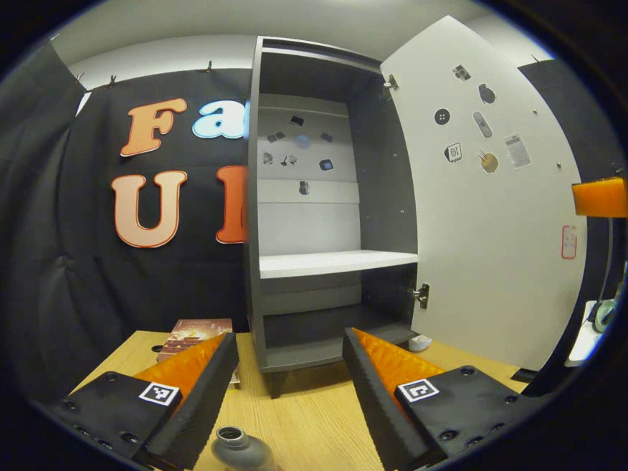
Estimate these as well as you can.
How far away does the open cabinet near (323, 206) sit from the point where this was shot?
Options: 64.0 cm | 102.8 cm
64.0 cm
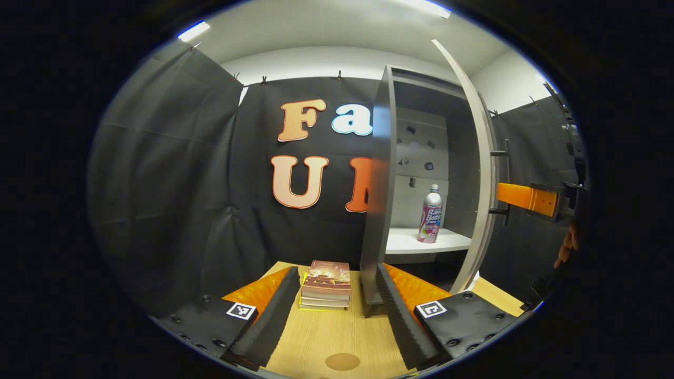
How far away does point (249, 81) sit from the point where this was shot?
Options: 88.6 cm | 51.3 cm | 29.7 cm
88.6 cm
